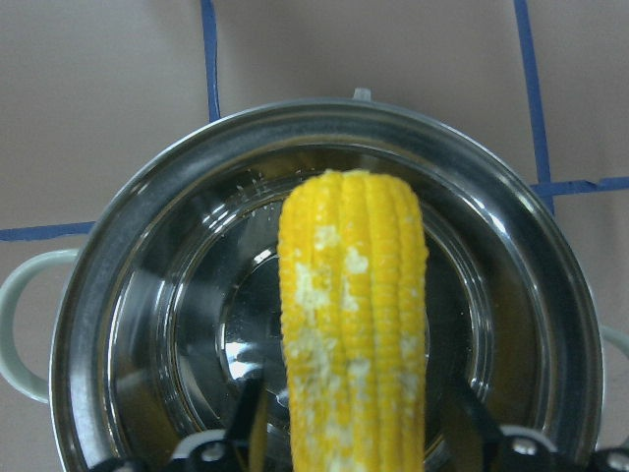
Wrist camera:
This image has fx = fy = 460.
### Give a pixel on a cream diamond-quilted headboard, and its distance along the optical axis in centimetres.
No cream diamond-quilted headboard in this image

